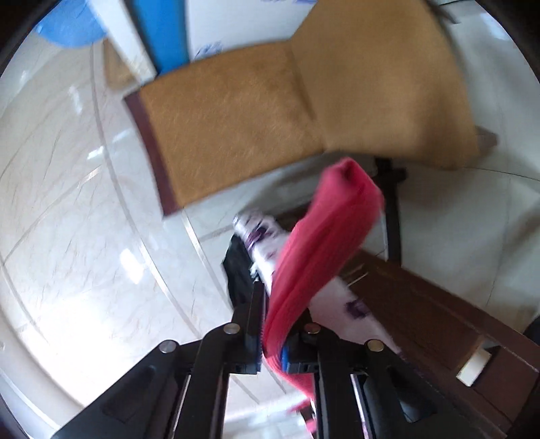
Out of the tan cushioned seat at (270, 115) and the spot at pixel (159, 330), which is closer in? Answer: tan cushioned seat at (270, 115)
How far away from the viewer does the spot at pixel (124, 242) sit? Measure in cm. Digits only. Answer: 61.9
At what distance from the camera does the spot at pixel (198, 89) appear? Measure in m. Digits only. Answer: 0.459
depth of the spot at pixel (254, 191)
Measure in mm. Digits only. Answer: 699
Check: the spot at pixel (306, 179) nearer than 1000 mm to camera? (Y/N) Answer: Y.
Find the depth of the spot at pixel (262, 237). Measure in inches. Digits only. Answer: 15.8
